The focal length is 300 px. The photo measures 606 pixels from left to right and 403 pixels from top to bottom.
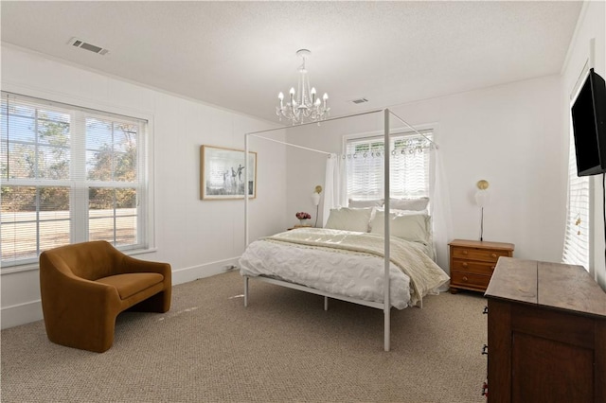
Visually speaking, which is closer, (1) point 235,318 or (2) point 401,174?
(1) point 235,318

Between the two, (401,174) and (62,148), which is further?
(401,174)

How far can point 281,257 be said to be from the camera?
117 inches

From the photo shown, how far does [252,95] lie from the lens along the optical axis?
4070 millimetres

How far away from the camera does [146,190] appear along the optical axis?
151 inches

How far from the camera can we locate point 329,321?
2941 mm

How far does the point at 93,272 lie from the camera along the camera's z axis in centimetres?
291

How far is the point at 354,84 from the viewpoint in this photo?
12.0 feet

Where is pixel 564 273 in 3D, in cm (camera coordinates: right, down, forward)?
(148, 41, 170)

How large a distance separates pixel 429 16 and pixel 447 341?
8.42 ft

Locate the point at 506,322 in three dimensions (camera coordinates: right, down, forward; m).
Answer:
(0.87, 0.52, 1.29)

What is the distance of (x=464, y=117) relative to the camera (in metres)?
3.96

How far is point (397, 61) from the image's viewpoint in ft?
9.88

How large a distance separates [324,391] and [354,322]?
43.0 inches

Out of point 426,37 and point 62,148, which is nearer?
point 426,37

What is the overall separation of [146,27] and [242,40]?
761 millimetres

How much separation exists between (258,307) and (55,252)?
1930 millimetres

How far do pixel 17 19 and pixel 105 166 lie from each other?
1.55 m

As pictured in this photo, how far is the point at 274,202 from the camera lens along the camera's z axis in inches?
223

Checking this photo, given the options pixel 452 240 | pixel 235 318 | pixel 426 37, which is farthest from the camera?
pixel 452 240

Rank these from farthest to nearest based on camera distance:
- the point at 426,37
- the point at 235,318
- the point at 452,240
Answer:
the point at 452,240 → the point at 235,318 → the point at 426,37

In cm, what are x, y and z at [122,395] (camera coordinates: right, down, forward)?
(-110, 118, 183)

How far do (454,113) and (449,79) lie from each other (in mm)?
658
